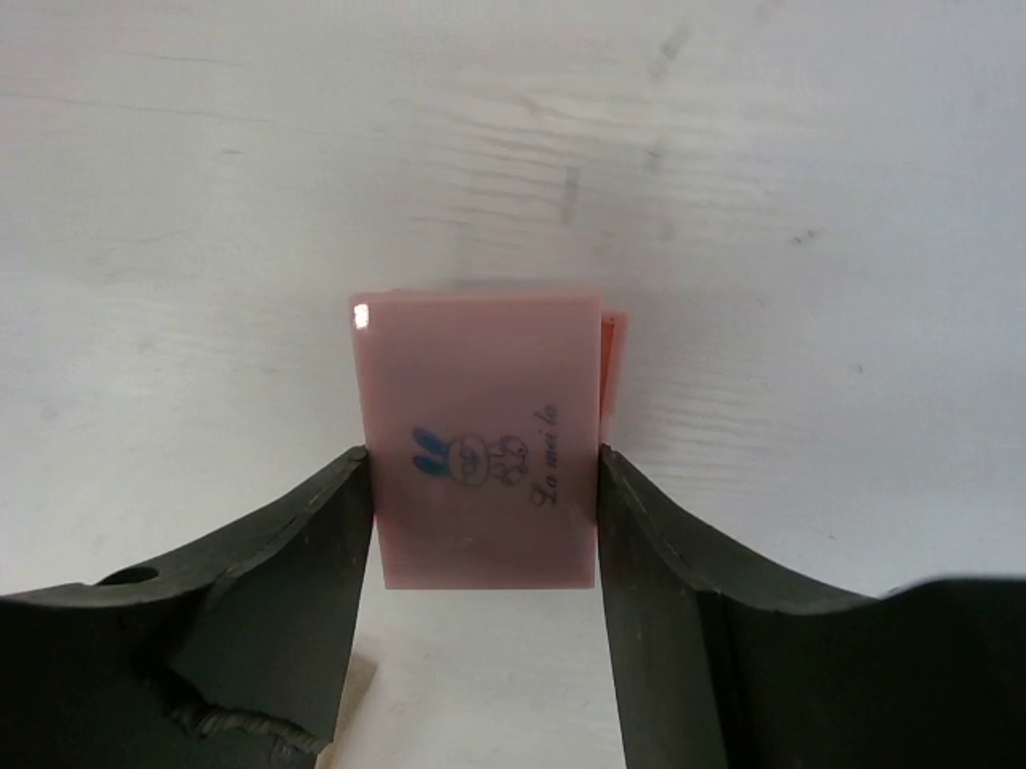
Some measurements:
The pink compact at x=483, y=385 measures 5.1 centimeters across.
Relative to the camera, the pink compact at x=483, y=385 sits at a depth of 13.4 centimeters.
